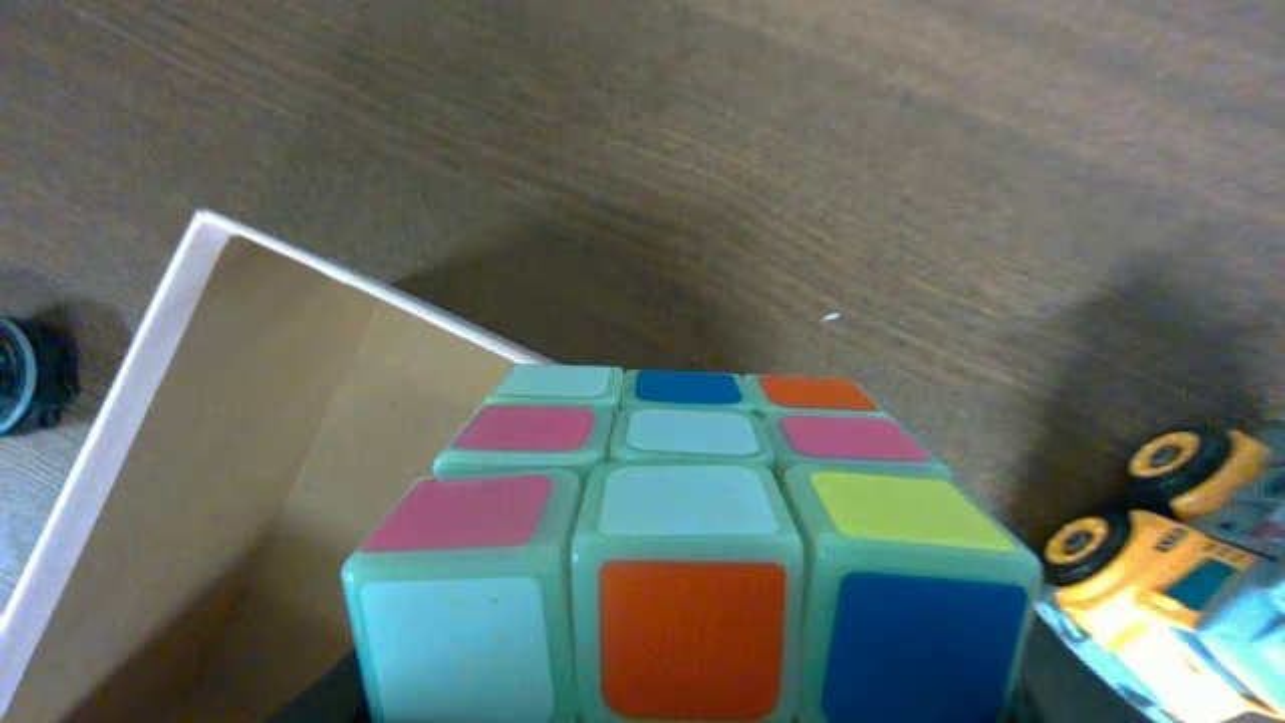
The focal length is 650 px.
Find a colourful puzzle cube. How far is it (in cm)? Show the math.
Location: (920, 571)
Endpoints: (808, 592), (1035, 596)
Apparent size = sqrt((1035 - 808)^2 + (596 - 592)^2) = 227 px
True size: about 2.0 cm
Depth = focal length * true size / apparent size = 650 * 2.0 / 227 = 5.7 cm
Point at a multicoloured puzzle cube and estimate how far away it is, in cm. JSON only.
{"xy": [784, 581], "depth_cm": 6.0}
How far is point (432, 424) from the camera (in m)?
0.263
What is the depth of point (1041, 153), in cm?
25.3
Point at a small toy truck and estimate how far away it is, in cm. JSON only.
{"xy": [1167, 571], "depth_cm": 19.2}
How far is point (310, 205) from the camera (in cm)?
27.6
